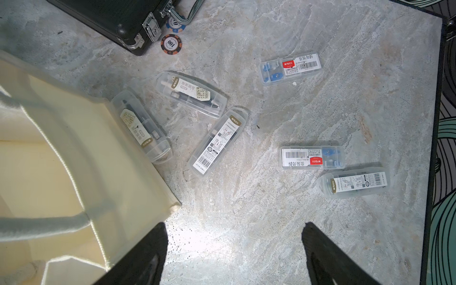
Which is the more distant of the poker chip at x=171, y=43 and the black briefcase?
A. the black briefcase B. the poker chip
B. the poker chip
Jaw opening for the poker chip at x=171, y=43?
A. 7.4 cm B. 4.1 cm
B. 4.1 cm
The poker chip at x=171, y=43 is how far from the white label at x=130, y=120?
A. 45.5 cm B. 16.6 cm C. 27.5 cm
B. 16.6 cm
